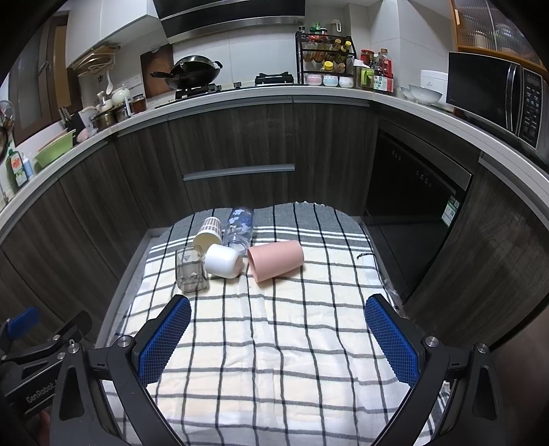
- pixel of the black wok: (x=192, y=70)
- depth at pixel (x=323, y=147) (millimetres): 951
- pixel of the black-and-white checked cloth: (x=275, y=343)
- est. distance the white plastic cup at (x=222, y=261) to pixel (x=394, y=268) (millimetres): 775
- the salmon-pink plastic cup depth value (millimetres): 417
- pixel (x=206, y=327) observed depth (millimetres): 364
